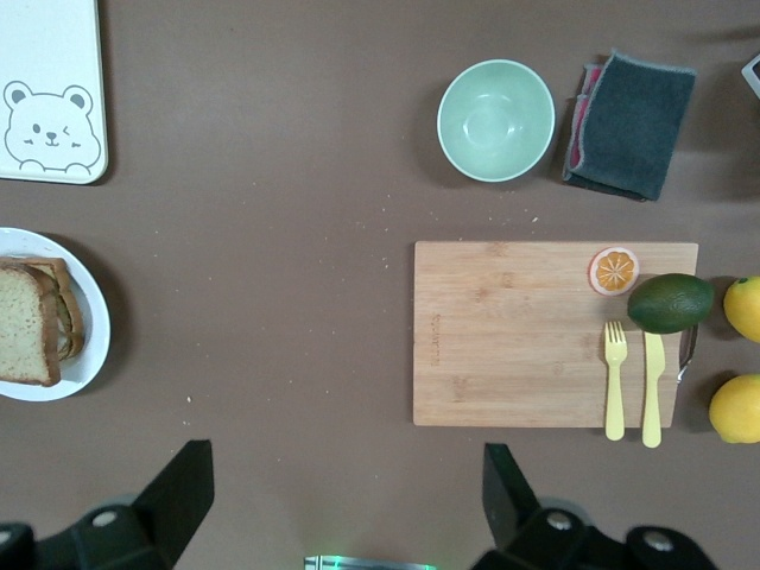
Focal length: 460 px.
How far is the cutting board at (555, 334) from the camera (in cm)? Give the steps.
Physical size ~ 23.6 cm
Edges: (555, 242), (555, 426)
Size in pixels = 426 - 242 = 184 px
Depth = focal length * physical size / size in pixels = 460 * 23.6 / 184 = 59.0 cm
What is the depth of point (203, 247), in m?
0.569
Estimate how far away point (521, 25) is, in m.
0.496
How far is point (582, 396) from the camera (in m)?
0.574
